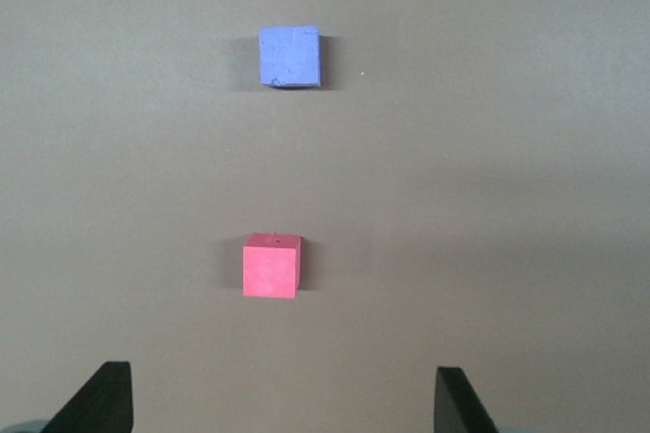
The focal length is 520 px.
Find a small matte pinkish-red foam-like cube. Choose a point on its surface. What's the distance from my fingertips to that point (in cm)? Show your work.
Where the fingertips would meet: at (284, 395), depth ≈ 16.4 cm
Small matte pinkish-red foam-like cube: at (273, 264), depth ≈ 58.1 cm
Ahead = object depth − fingertip depth = 58.1 − 16.4 = 41.7 cm
Right of the fingertips ≈ -3.9 cm
Down from the fingertips ≈ 1.0 cm
Straight-line distance = √(ahead² + right² + down²) = √(41.7² + (-3.9)² + 1.0²) = 41.9 cm
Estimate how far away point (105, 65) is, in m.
0.608
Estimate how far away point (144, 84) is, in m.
0.610
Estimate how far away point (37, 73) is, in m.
0.613
